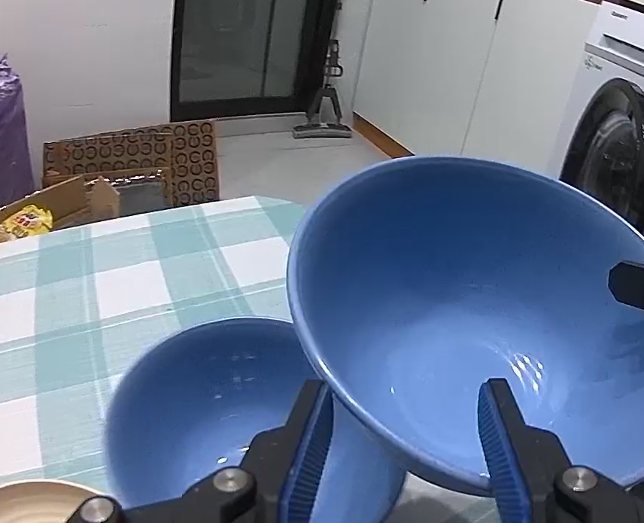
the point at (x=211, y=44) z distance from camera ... 1.7 metres.
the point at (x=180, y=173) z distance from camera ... 1.2 metres.
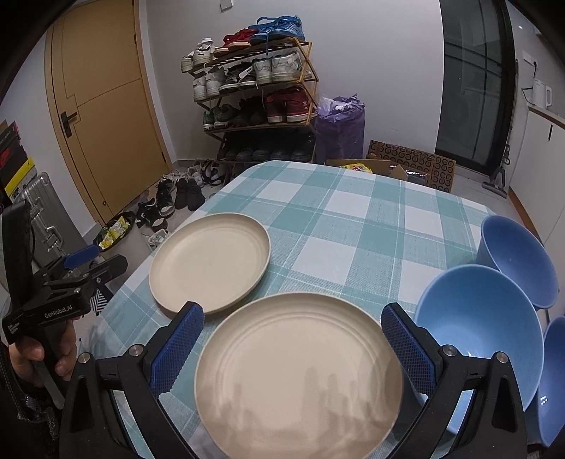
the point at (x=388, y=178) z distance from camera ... 0.5 metres.
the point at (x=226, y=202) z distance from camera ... 0.4 metres.
